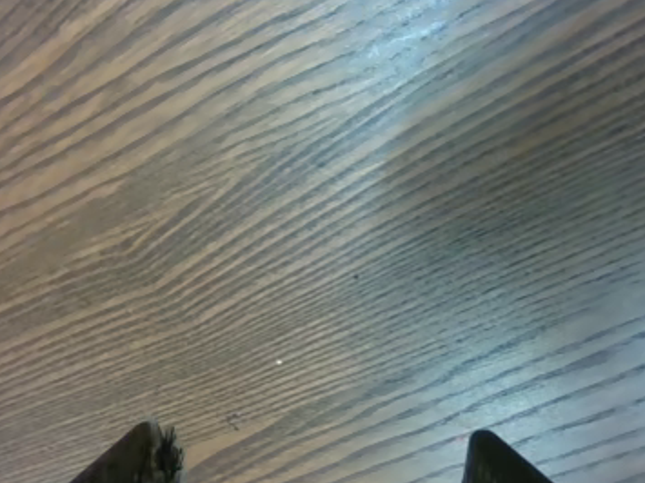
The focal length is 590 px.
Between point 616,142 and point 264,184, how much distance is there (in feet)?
0.363

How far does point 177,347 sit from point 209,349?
1.5cm

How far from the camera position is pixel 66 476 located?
0.286 metres

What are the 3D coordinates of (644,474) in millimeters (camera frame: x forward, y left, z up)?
(206, -114, -83)

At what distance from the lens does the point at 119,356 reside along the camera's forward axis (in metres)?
0.248

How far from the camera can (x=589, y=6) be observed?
0.159m

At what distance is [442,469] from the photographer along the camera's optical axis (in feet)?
0.746

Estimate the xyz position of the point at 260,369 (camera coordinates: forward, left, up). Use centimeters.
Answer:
(23.2, 2.4, -5.0)

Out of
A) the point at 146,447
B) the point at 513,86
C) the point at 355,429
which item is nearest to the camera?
the point at 146,447

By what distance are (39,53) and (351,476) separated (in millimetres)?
199

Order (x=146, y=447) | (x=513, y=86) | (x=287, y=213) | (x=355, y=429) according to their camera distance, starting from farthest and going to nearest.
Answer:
(x=355, y=429)
(x=287, y=213)
(x=513, y=86)
(x=146, y=447)

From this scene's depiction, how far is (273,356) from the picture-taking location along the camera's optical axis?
0.228m

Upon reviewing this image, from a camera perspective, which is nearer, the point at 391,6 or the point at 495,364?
the point at 391,6

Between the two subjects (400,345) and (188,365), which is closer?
(400,345)

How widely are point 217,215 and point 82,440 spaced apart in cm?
14.0

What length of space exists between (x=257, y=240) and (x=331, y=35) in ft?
0.246

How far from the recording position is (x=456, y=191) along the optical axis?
0.186 meters

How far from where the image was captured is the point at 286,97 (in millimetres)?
189

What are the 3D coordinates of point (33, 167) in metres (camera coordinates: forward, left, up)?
(0.224, 0.110, 0.028)

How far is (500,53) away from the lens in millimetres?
169

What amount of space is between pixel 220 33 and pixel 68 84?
2.43 inches

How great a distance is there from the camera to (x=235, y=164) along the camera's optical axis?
0.202 m
